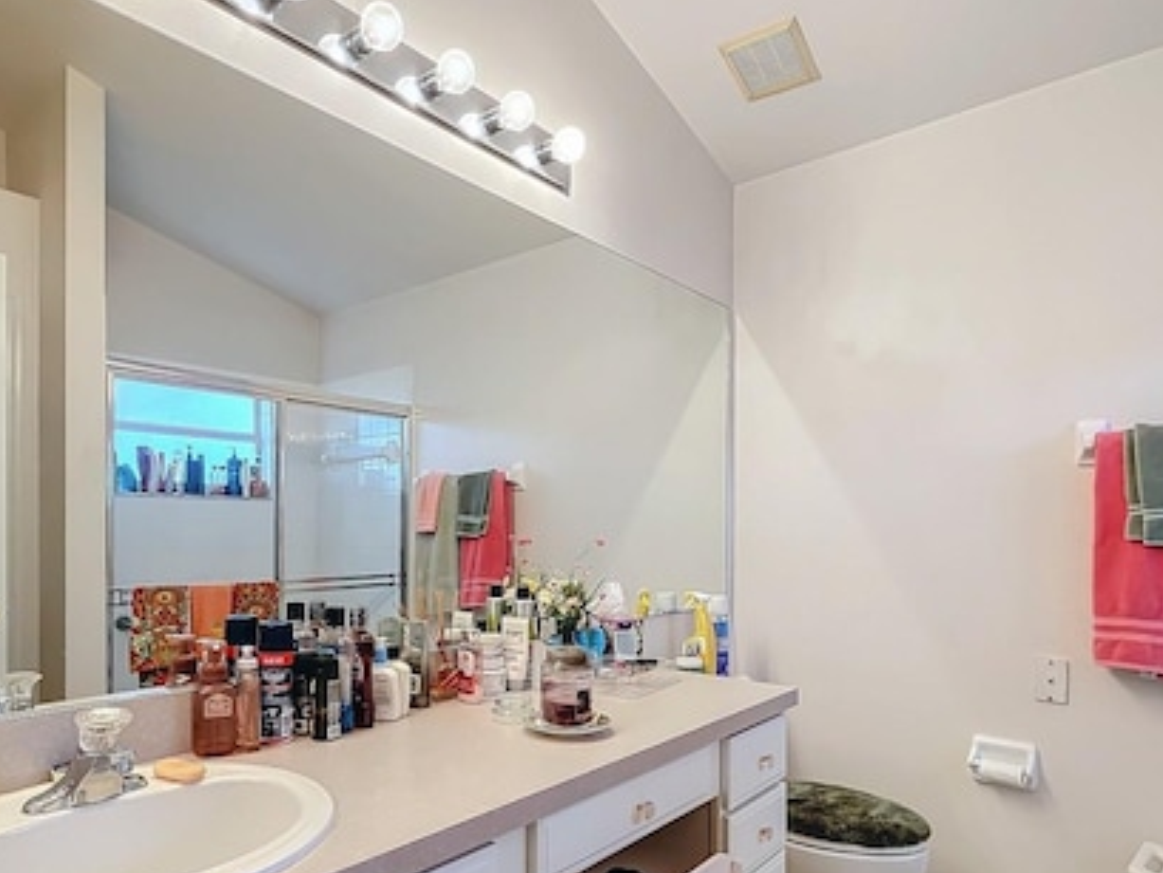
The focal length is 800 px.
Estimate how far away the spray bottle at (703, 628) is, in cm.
231.3
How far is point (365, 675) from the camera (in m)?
1.480
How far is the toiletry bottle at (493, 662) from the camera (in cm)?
174.4
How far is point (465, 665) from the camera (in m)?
1.732
